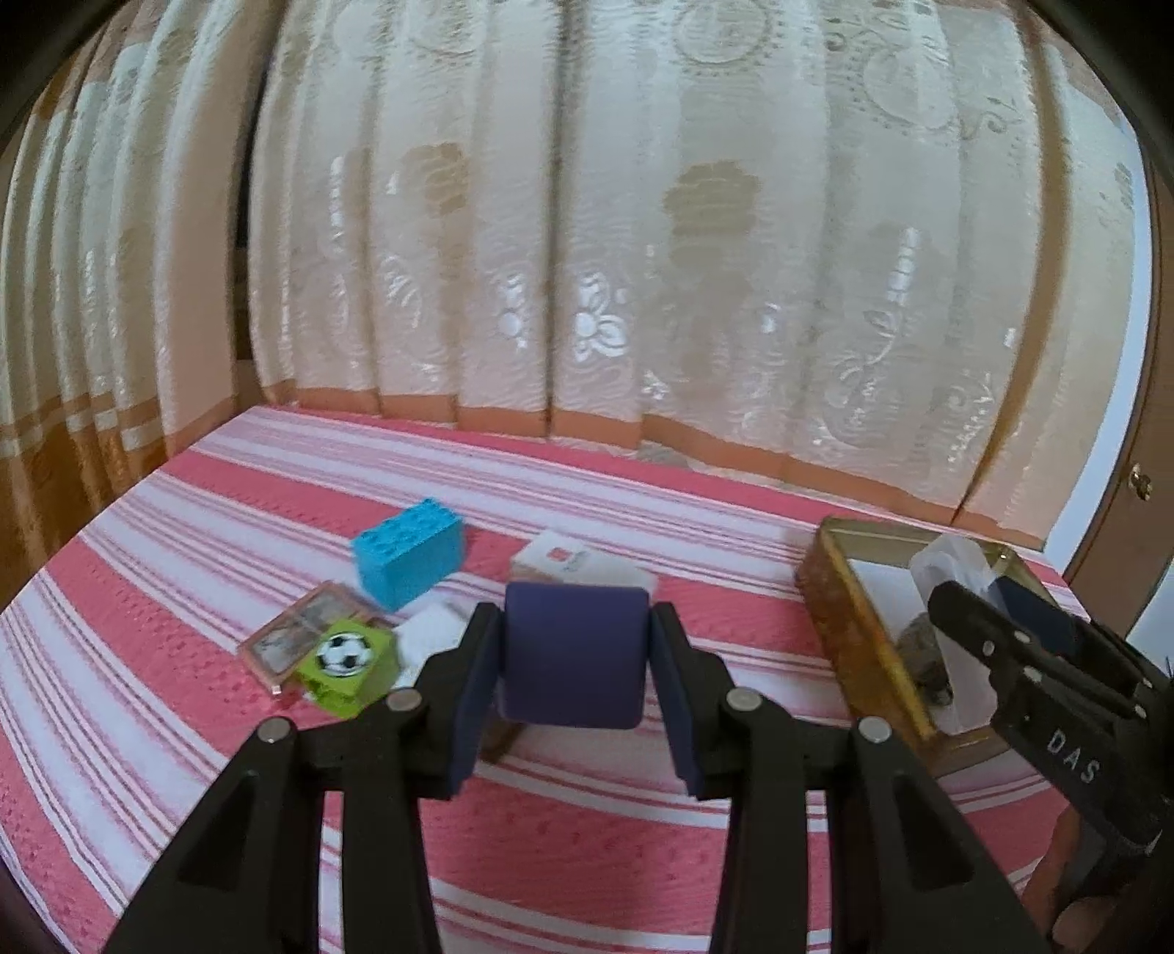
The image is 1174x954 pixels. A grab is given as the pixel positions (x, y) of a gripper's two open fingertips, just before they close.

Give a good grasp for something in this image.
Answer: [[356, 597], [471, 542]]

